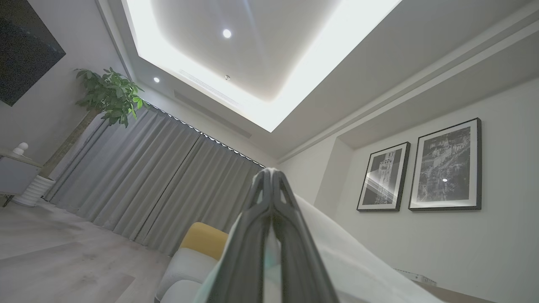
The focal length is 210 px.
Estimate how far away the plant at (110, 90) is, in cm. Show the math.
True size ≈ 57.9 cm
Endpoints: (97, 111), (121, 75)
Size in the image = √((121 - 97)² + (111 - 75)²) = 43 px
Depth = focal length · true size / size in the image = 210 · 57.9 / 43 = 282.8 cm
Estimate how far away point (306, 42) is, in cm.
191.4
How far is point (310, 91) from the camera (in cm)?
226.2
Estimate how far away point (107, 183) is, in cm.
308.5
